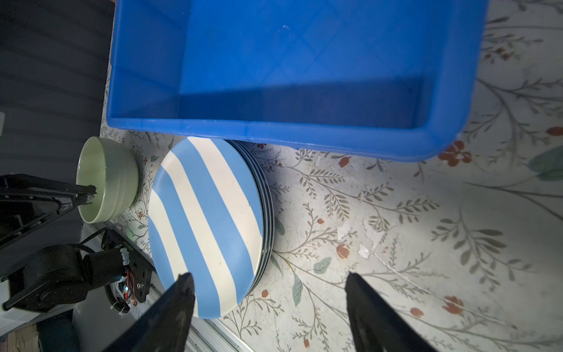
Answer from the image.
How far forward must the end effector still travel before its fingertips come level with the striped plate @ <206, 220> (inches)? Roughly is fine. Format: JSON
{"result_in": 5}
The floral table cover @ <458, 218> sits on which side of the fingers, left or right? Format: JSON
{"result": "right"}
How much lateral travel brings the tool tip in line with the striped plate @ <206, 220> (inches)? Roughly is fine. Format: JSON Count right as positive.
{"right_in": -3}
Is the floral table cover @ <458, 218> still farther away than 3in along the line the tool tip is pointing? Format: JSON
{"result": false}
